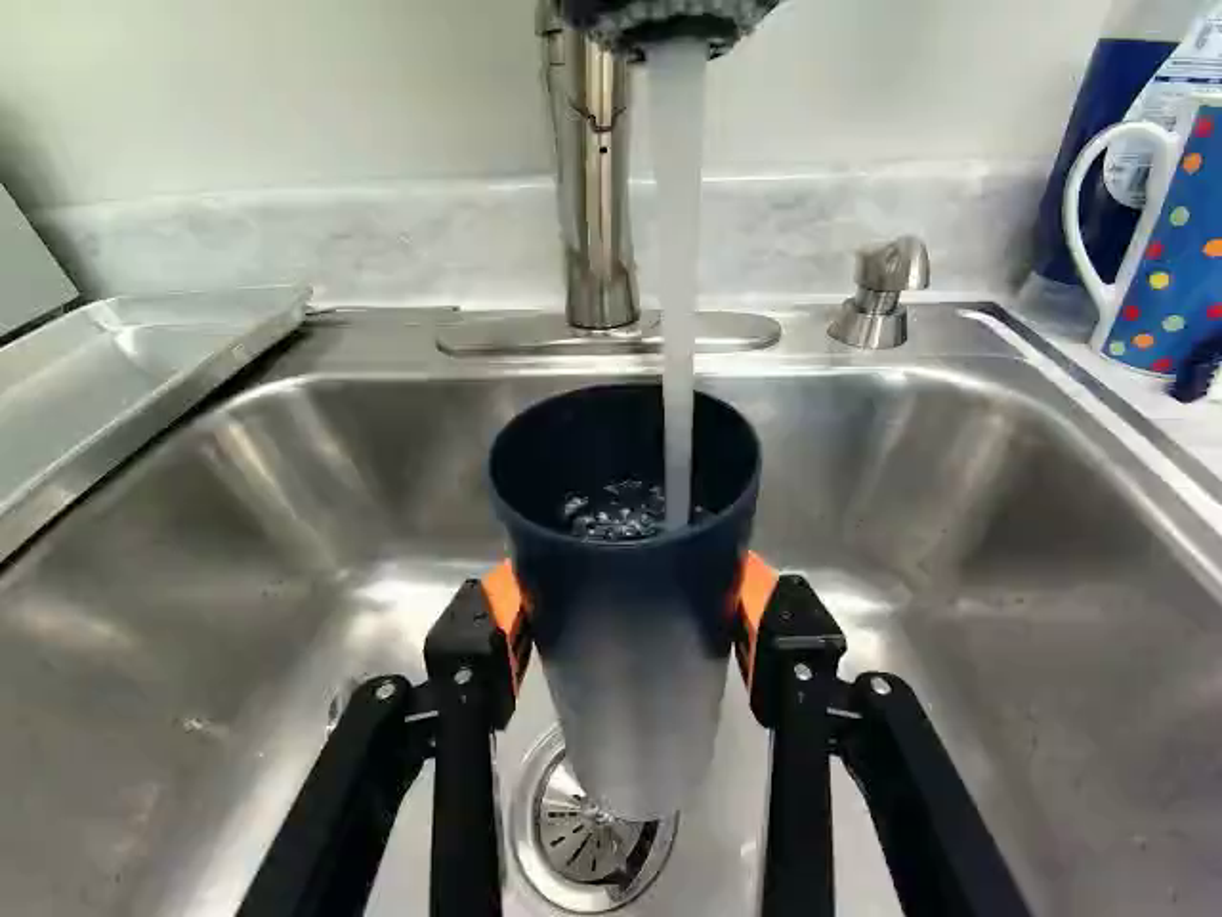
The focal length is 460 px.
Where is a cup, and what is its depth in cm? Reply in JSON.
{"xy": [631, 755], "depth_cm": 13.5}
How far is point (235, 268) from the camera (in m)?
0.412
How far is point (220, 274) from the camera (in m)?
0.414
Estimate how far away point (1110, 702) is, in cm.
21.7
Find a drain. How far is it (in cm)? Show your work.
Position in the image: (592, 860)
Edges: (517, 788), (647, 885)
Apparent size = √((647 − 517)² + (885 − 788)²) = 162 px
True size ≈ 10.4 cm
Depth = focal length × true size / apparent size = 460 × 10.4 / 162 = 29.5 cm
